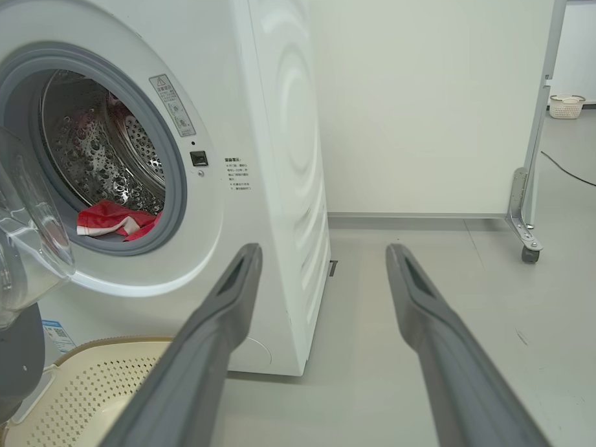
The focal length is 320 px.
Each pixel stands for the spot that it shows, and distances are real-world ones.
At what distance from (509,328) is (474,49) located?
2.390 feet

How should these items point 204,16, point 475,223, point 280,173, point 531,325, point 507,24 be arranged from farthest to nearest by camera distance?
1. point 475,223
2. point 507,24
3. point 531,325
4. point 280,173
5. point 204,16

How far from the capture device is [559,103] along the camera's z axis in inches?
95.33

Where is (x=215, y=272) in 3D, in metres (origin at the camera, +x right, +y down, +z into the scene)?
(-0.133, 0.079, 0.514)

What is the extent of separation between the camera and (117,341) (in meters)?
0.598

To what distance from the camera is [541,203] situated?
116.6 cm

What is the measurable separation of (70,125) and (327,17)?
681 millimetres

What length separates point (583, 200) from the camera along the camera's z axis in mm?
1137

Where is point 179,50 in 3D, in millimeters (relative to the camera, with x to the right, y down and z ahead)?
(-131, -192, 374)

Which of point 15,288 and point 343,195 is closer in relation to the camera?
point 15,288

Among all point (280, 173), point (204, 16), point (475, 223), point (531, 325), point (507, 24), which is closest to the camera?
point (204, 16)

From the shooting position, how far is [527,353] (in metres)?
0.580

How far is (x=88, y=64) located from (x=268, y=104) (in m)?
0.216

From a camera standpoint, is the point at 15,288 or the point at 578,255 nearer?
the point at 15,288

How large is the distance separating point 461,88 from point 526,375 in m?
0.755

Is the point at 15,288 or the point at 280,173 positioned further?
the point at 280,173

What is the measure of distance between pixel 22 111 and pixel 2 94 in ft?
0.181

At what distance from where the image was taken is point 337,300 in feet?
2.690

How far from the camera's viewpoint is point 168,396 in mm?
60

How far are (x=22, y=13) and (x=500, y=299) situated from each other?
0.969 metres

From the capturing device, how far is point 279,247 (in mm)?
484

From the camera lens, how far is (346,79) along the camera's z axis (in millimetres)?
941

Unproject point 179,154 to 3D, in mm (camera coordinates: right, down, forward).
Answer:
(-164, -95, 458)
